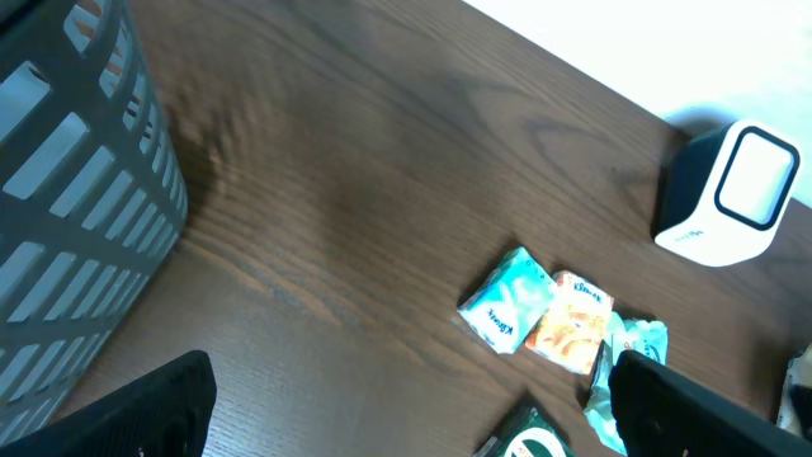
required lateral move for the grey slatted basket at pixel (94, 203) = left
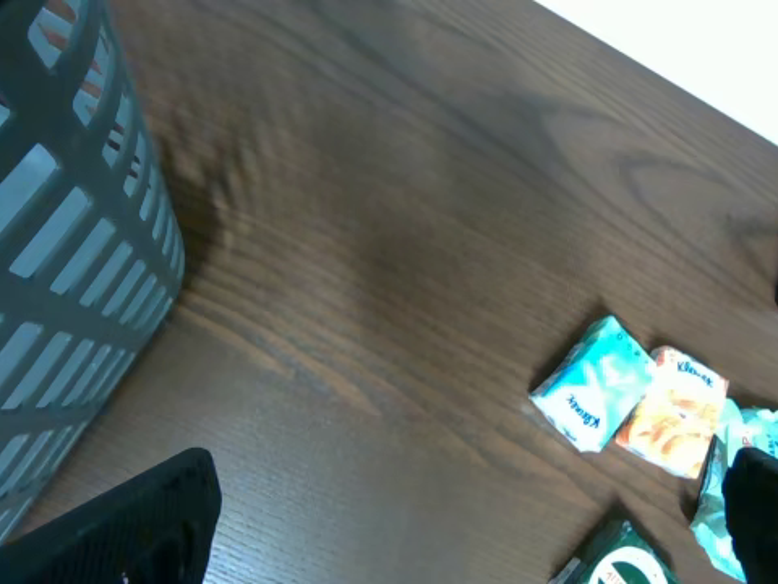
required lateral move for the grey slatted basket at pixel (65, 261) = left
